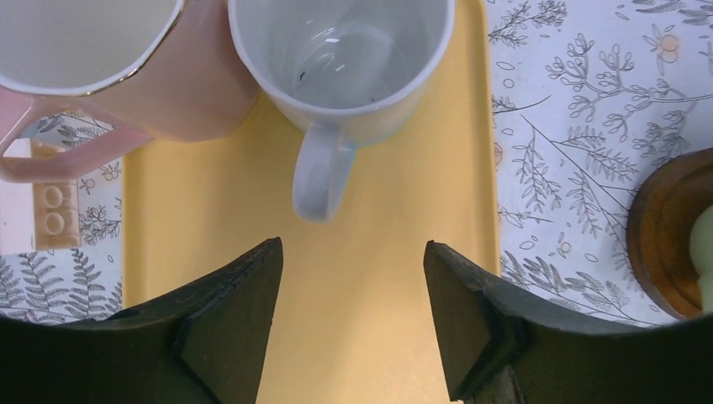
**Question:** What is the forward (approach-axis) distance from the jaw tips to the pink cup located at (75, 45) (mm)? A rough figure will do.
**Answer:** About 47 mm along the axis.

**Question:** How far apart are the jaw tips and the brown coaster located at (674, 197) (mm)? A rough figure will do.
**Answer:** 196 mm from the fingertips.

**Question:** Project the fingertip-to-white cup located at (342, 56) vector onto the approach axis: how long is it (mm)? A rough figure will do.
**Answer:** Looks like 134 mm.

**Question:** Please check if the fingers are aligned to the white cup located at (342, 56) within 27 mm. Write 1 for yes and 0 for no.
**Answer:** 1

**Question:** Would you say the pink cup located at (75, 45) is left or right of the gripper?
**Answer:** Left!

**Question:** how far to the yellow tray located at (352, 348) from the fingertips
In mm, please. A rough figure will do.
**Answer:** The gap is 97 mm.

